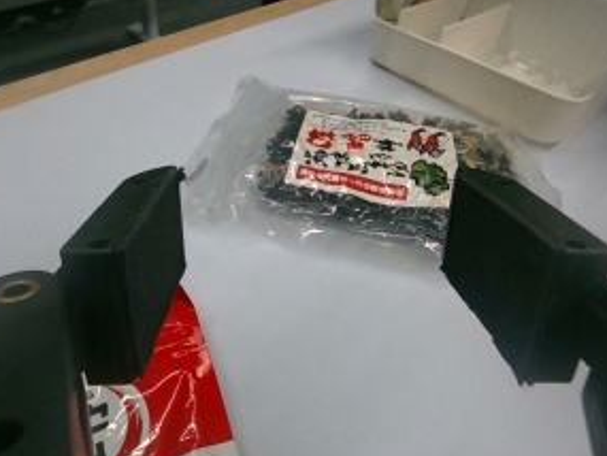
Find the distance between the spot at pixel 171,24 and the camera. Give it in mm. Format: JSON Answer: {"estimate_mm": 1977}
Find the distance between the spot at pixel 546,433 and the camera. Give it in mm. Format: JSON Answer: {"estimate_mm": 238}
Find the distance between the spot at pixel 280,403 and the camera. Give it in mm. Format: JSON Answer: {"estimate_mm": 232}
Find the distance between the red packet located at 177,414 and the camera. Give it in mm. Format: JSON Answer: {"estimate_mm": 212}
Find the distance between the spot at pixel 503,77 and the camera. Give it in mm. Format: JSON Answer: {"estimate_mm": 397}
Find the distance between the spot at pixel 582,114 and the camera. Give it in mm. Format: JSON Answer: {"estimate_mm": 390}
